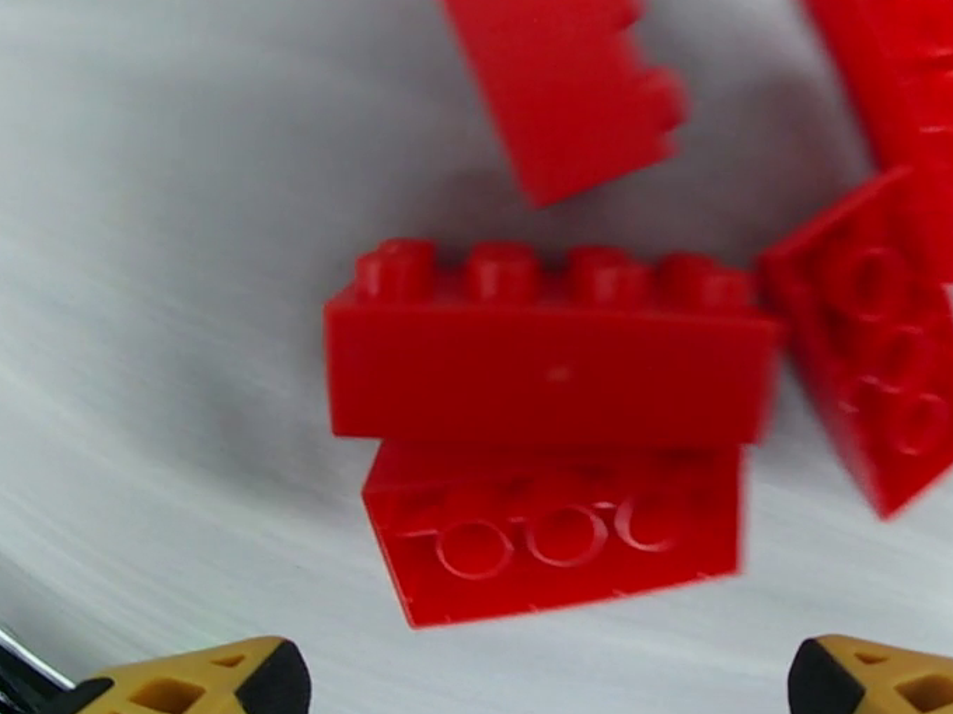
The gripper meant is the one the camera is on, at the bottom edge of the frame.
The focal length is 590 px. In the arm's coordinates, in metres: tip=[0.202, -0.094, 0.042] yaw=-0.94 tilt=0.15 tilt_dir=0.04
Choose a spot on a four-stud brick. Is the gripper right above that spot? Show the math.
Four-stud brick: pixel (547, 356)
Spot straight below the gripper: (525, 561)
Gap right in the image: about 0.000 m
Gap up in the image: about 0.056 m
Image right, in the arm's axes = (cos(yaw), sin(yaw)) = (cos(-0.94), sin(-0.94)) = (0.590, -0.808)
Image up, in the arm's axes = (-sin(yaw), cos(yaw)) = (0.808, 0.590)
Move = gap right * image right + gap up * image up = 0.000 * (0.590, -0.808) + 0.056 * (0.808, 0.590) = (0.045, 0.033) m
Target = tip + move = (0.202, -0.094) + (0.045, 0.033) = (0.247, -0.061) m
Distance to move = sqrt(0.045^2 + 0.033^2) = 0.056 m
Lined up (within 0.02 m)? 0.056 >= 0.02, so no
